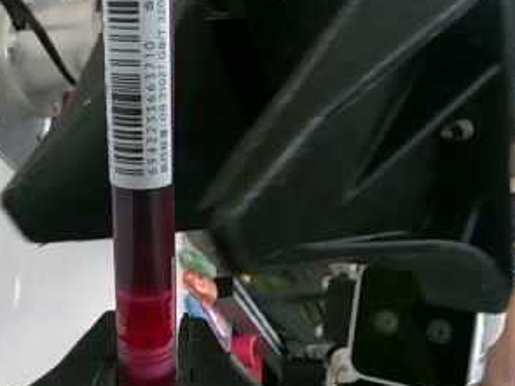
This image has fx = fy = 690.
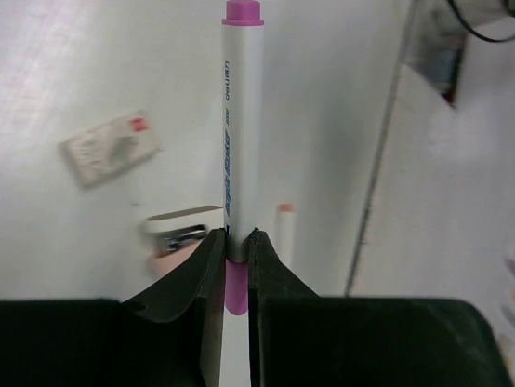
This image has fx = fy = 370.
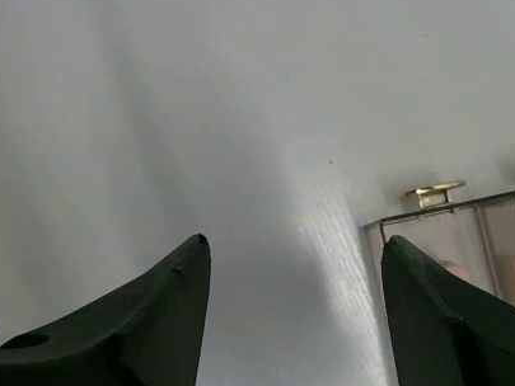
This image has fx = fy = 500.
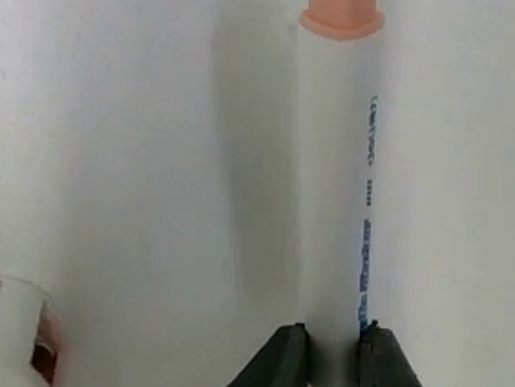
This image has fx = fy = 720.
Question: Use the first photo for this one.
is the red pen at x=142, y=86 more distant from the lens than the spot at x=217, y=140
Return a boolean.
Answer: False

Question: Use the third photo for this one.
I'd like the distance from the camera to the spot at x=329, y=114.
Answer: The camera is 33.3cm from the spot at x=329, y=114.

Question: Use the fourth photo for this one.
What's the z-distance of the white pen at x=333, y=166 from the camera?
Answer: Around 11.5cm.

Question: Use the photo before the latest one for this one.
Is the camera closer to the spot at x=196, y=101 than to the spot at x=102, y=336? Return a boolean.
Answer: False

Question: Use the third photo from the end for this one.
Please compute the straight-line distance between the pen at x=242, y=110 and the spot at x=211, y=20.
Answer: roughly 20.2cm

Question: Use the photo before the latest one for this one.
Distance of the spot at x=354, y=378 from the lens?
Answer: Somewhere near 31.3cm.

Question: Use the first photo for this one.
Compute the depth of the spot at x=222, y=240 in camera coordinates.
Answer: Roughly 10.2cm.

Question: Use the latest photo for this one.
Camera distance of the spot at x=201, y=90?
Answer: About 14.0cm from the camera.

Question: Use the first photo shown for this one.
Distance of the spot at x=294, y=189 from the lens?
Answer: Its depth is about 11.3cm.

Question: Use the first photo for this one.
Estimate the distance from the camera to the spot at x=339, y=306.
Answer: It's about 25.0cm away.

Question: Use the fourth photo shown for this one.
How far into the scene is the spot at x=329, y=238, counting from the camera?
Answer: Depth: 12.1cm.

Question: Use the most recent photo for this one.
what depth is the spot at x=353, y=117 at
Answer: About 11.0cm from the camera.

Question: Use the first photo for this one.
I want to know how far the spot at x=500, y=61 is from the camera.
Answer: The spot at x=500, y=61 sits about 14.6cm away.

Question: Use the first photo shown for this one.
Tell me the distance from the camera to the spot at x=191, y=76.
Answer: About 16.9cm from the camera.

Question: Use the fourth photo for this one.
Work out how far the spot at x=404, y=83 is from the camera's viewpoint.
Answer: Approximately 14.4cm.

